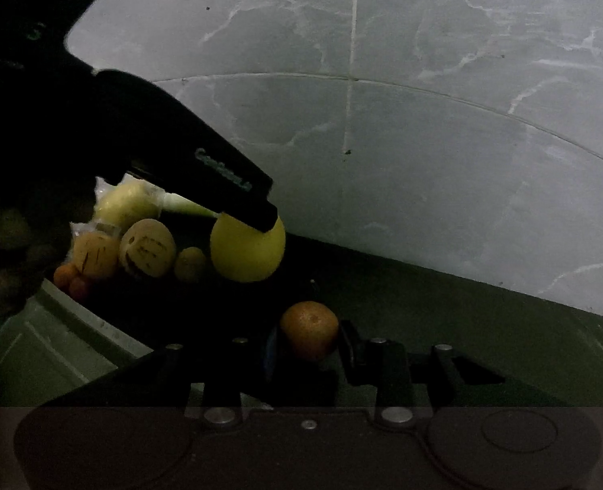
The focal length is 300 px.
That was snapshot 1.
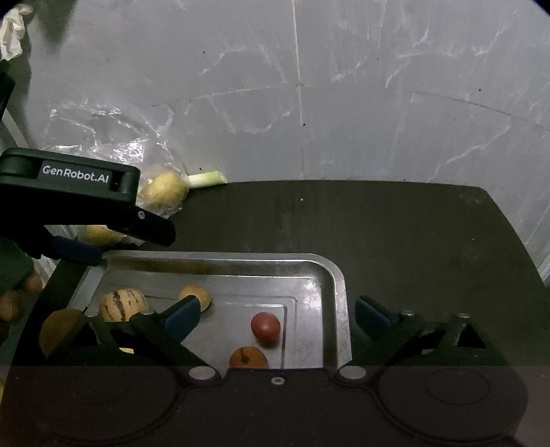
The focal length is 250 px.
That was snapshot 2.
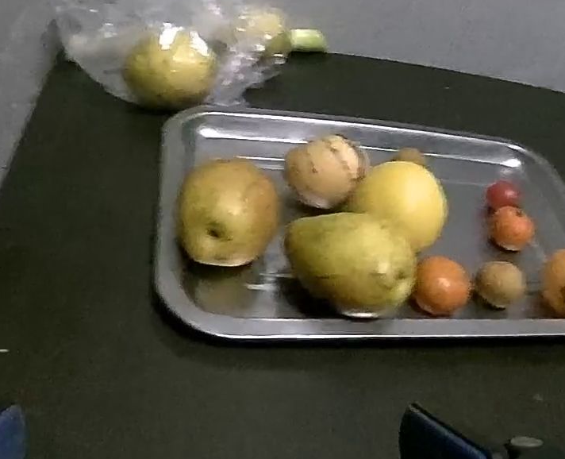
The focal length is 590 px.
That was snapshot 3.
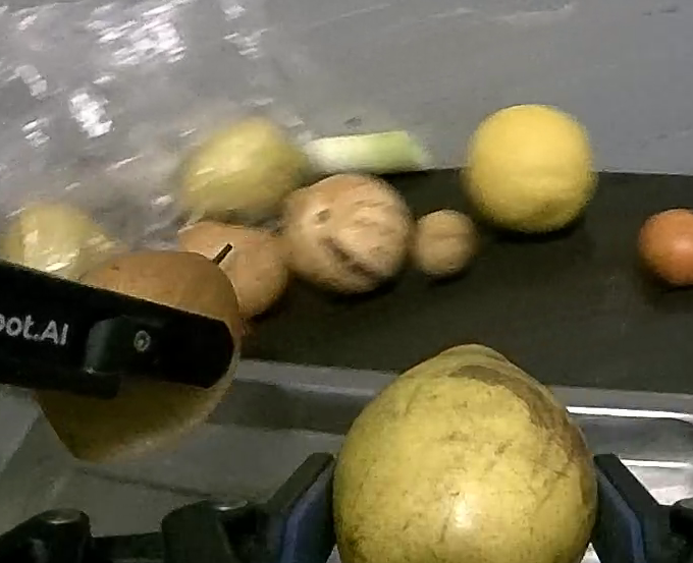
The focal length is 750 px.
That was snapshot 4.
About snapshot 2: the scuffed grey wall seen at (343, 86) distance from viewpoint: 26.9 cm.
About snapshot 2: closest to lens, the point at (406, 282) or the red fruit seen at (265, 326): The red fruit seen at (265, 326).
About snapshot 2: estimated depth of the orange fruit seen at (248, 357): 17.1 cm.
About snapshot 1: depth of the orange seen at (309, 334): 13.2 cm.
